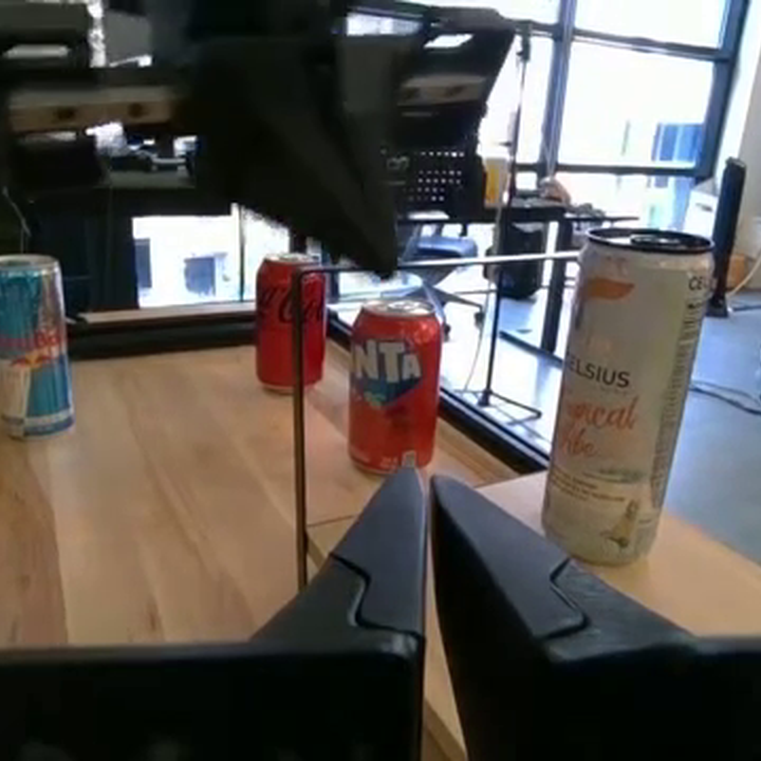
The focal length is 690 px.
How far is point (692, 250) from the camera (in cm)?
28.5
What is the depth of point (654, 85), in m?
4.668
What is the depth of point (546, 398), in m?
3.097
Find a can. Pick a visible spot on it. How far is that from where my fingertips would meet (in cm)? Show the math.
Where the fingertips would meet: at (443, 499), depth ≈ 10.9 cm
Can: at (643, 288), depth ≈ 28.6 cm
Ahead = object depth - fingertip depth = 28.6 - 10.9 = 17.7 cm
Right of the fingertips ≈ 10.1 cm
Down from the fingertips ≈ -5.8 cm
Distance = √(ahead² + right² + down²) = √(17.7² + 10.1² + (-5.8)²) = 21.2 cm
